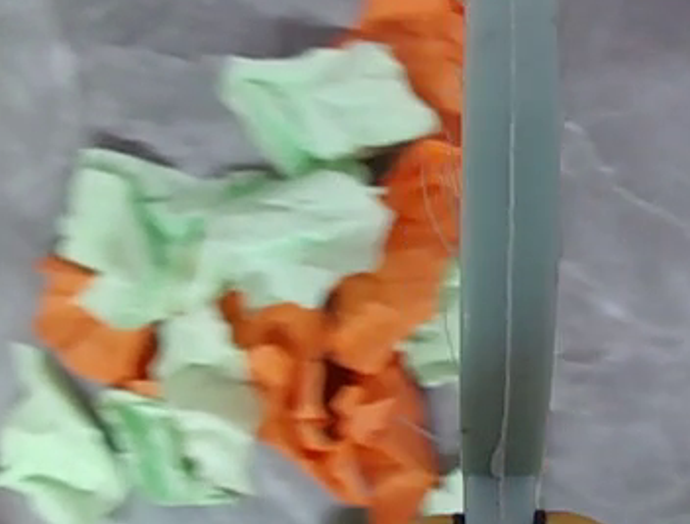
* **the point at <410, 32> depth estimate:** 0.303 metres.
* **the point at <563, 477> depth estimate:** 0.305 metres.
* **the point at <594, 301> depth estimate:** 0.298 metres.
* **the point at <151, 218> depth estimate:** 0.332 metres.
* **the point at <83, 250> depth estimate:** 0.336 metres.
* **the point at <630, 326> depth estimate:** 0.296 metres.
